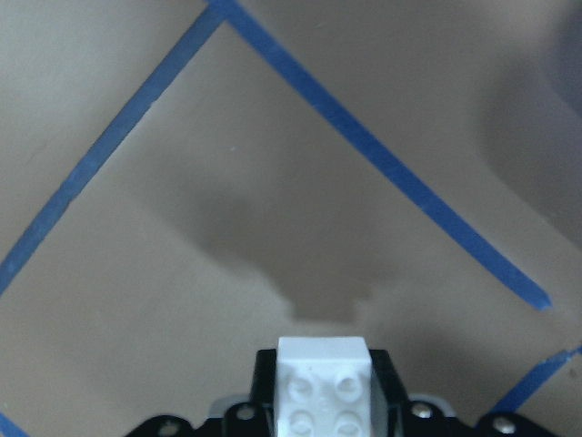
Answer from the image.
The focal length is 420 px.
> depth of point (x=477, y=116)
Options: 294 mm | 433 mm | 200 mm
200 mm
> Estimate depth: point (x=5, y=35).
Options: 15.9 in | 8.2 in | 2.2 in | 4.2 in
8.2 in
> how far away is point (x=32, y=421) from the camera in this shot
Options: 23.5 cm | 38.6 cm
23.5 cm
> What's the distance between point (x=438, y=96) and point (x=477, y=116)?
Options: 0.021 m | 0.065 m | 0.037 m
0.021 m
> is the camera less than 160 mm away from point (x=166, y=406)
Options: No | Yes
No
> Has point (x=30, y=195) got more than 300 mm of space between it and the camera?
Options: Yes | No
No
